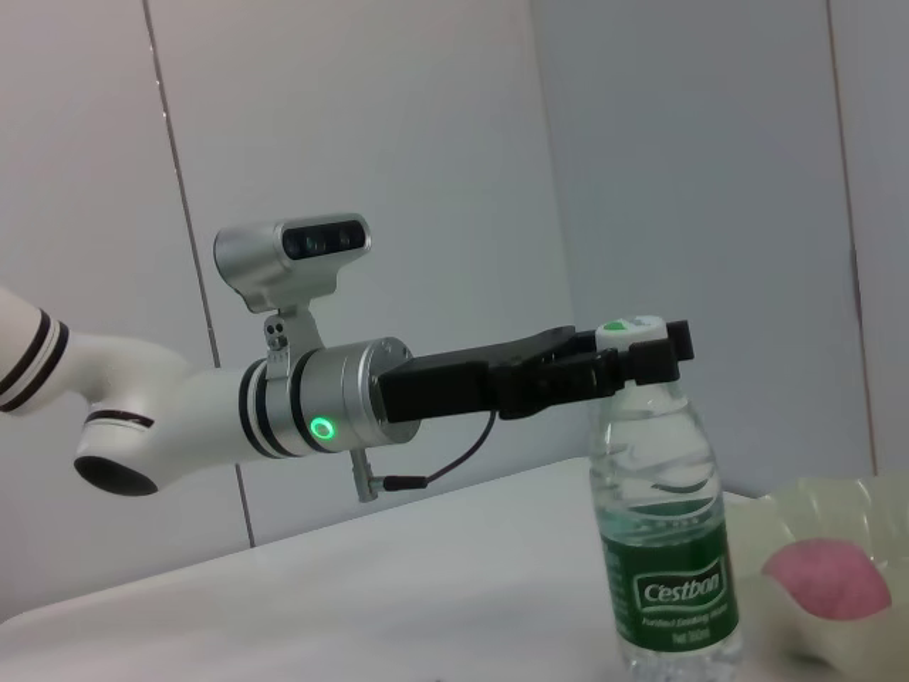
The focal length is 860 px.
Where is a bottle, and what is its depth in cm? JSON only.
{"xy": [655, 479], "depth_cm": 39.6}
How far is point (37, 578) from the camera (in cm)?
76.0
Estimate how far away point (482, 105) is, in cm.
91.3
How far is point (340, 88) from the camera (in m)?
0.85
